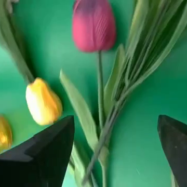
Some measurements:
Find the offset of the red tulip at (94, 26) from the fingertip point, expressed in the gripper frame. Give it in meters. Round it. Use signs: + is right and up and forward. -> [-0.02, 0.06, 0.03]
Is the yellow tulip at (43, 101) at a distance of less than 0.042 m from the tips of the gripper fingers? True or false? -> false
